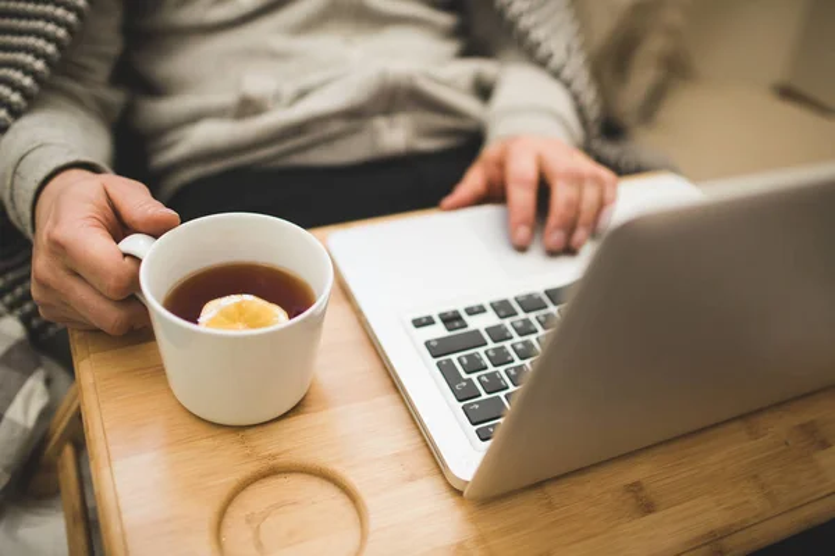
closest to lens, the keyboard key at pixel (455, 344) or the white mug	The white mug.
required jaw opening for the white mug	8.7 cm.
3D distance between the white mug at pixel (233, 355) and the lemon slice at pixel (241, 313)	4.1 cm.
